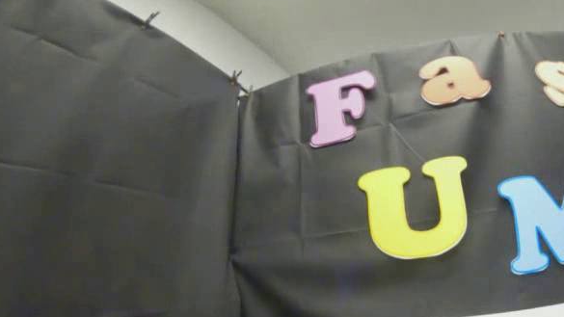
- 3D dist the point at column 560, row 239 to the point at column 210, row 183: 1.205 m
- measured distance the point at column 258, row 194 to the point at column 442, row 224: 0.685 m
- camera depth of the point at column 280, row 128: 1.323 m
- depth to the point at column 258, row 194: 1.188 m
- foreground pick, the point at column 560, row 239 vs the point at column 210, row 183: the point at column 560, row 239
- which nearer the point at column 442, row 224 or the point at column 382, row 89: the point at column 442, row 224
